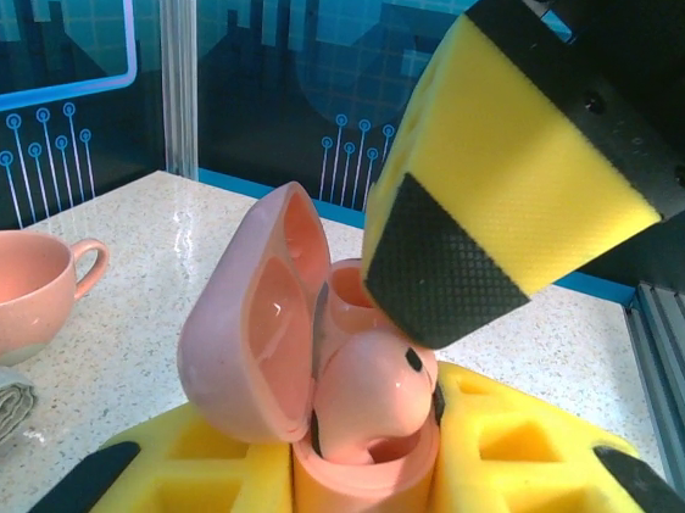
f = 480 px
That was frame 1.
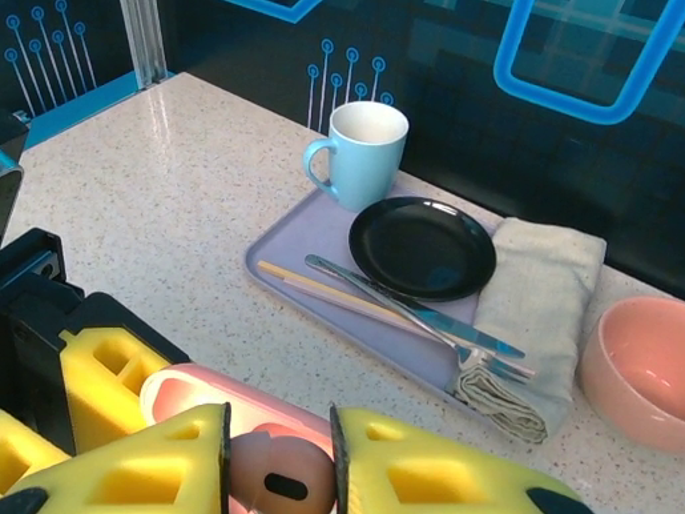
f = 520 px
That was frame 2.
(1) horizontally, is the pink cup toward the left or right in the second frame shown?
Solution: right
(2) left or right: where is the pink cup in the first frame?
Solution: left
